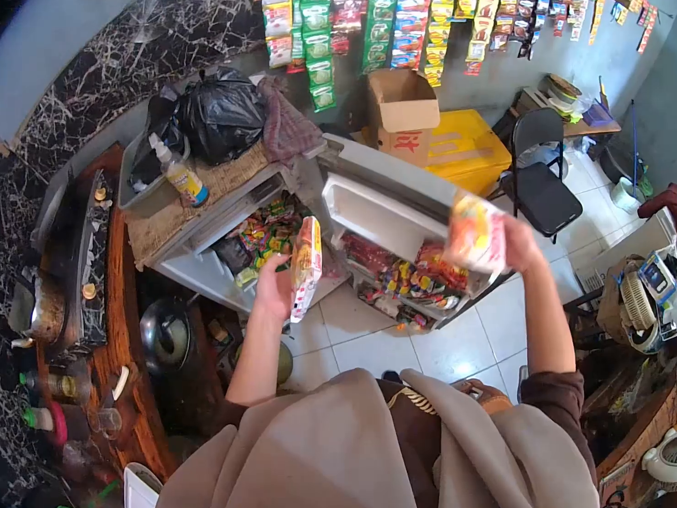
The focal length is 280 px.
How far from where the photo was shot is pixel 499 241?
370mm

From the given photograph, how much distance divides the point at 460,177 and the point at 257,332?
1260 millimetres

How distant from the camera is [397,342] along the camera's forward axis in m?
1.449

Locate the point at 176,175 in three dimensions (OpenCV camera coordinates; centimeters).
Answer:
(-32.4, -15.7, 47.7)

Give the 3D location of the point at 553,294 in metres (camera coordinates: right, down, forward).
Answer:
(0.319, 0.058, 0.328)

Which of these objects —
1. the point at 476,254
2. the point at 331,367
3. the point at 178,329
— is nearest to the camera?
the point at 476,254

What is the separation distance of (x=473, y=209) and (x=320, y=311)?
1243 mm

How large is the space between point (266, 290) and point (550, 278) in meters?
0.438

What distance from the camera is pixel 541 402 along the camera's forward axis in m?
0.272

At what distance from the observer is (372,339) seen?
1485mm

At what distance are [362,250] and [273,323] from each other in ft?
1.389

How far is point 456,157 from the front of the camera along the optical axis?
4.143 feet

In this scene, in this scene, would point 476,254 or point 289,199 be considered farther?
point 289,199

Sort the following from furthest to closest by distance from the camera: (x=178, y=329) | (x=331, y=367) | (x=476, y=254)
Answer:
1. (x=331, y=367)
2. (x=178, y=329)
3. (x=476, y=254)

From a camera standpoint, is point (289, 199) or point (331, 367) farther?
point (331, 367)

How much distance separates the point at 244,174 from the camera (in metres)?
0.579

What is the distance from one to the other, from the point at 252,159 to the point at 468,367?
4.657 ft

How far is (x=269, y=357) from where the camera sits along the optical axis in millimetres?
403

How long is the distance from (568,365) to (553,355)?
33 millimetres

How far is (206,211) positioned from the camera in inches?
22.60

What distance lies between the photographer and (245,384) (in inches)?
15.31

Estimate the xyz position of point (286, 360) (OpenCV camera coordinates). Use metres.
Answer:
(-0.263, 0.521, 1.307)
